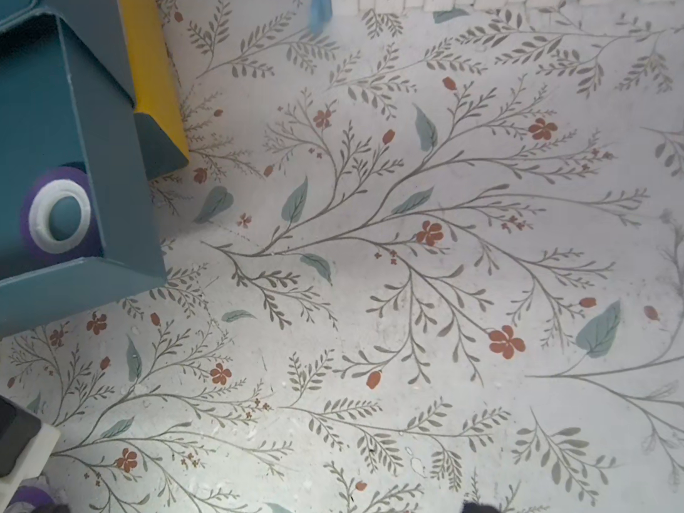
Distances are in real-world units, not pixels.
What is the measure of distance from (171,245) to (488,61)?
0.819ft

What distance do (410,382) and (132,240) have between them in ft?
0.606

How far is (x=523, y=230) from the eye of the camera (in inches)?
11.41

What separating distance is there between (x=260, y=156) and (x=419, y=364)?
0.175 meters

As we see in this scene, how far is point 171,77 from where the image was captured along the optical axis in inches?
12.58

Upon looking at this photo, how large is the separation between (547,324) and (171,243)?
25.4 cm

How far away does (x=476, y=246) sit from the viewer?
0.289 metres

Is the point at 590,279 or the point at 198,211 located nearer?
the point at 590,279

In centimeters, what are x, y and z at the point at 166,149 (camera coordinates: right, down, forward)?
(-12.2, -6.9, 27.9)

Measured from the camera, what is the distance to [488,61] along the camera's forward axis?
0.315 m

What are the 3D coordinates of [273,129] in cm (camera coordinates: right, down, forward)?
(-5.3, -8.7, 31.4)

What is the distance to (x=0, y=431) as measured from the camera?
176mm

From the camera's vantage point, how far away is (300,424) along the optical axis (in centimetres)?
26.9

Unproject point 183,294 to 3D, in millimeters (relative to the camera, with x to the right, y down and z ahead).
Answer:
(-117, 26, 292)

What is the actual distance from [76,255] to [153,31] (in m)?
0.182

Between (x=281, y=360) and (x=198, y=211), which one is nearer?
(x=281, y=360)

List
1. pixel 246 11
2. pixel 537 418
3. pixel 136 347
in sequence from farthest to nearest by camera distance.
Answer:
1. pixel 246 11
2. pixel 136 347
3. pixel 537 418

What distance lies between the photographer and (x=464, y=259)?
0.287m

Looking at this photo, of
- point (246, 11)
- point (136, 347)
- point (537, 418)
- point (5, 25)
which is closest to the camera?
point (5, 25)

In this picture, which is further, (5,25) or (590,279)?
(590,279)

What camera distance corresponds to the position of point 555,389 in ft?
0.882

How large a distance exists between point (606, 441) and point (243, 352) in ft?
0.716

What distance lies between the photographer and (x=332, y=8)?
324 mm
